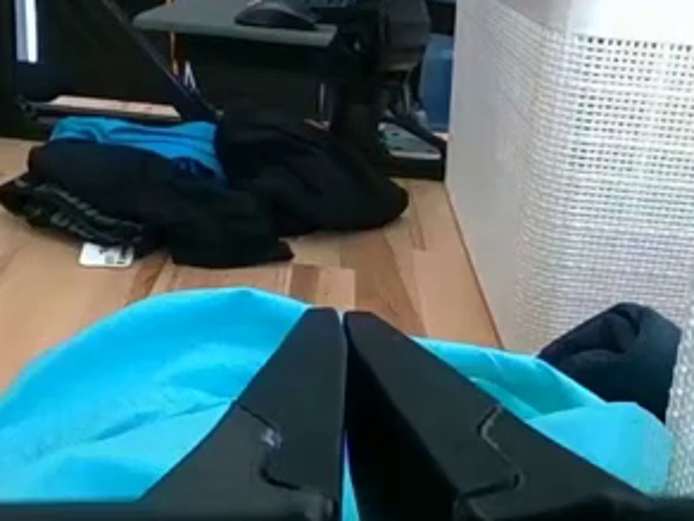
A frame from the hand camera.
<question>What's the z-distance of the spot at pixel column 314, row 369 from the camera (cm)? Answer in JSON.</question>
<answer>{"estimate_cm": 8}</answer>
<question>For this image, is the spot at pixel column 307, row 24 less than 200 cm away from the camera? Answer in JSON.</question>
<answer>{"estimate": true}</answer>
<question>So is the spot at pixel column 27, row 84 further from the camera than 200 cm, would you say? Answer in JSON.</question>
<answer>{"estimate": false}</answer>
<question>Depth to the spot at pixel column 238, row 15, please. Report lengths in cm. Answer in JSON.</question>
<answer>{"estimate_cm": 120}</answer>
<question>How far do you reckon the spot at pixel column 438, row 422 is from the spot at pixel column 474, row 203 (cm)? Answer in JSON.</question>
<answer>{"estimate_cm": 54}</answer>
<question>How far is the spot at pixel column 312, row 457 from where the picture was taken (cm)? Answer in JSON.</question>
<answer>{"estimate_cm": 7}</answer>
